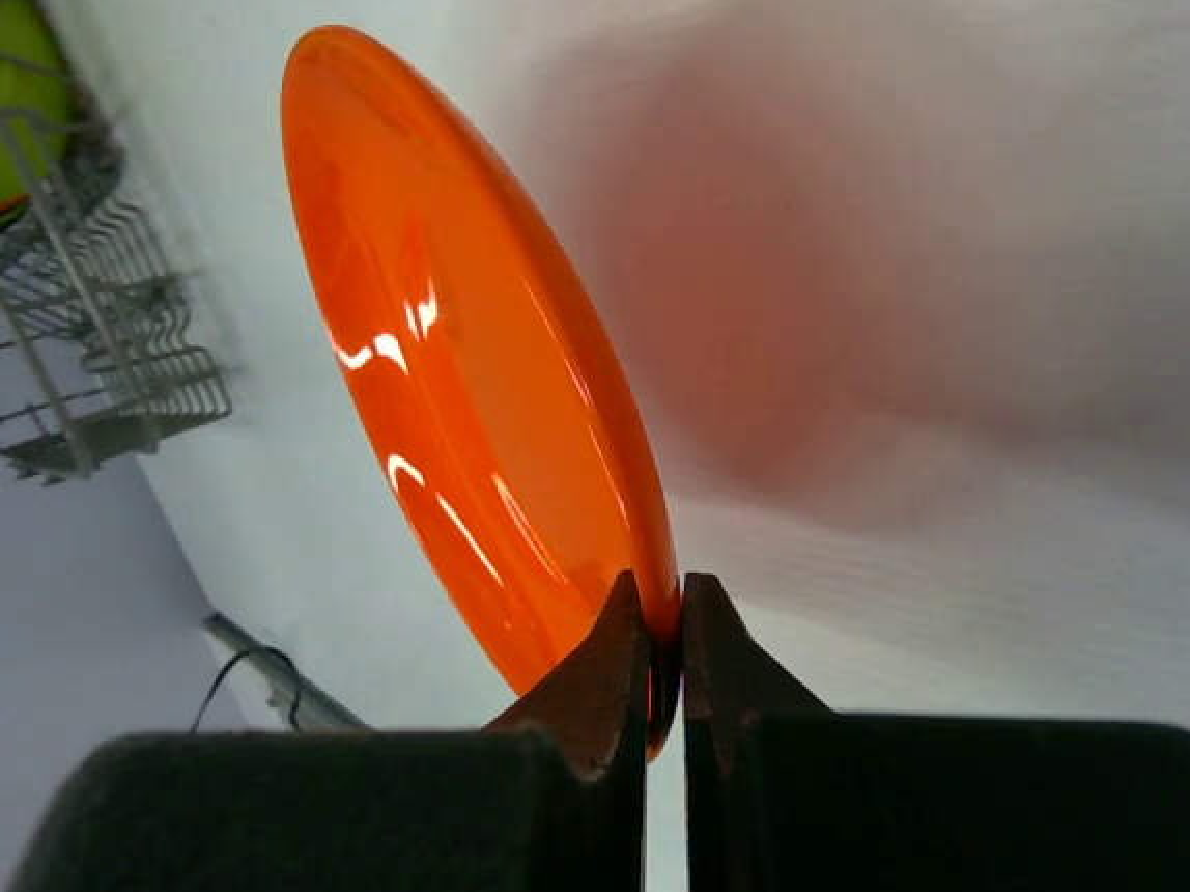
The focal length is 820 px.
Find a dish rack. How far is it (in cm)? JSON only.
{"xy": [67, 335], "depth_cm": 72.0}
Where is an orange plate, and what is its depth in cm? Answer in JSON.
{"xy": [482, 370], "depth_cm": 19.0}
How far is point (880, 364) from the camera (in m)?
0.17
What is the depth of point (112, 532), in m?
0.83
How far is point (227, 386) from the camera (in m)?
0.50
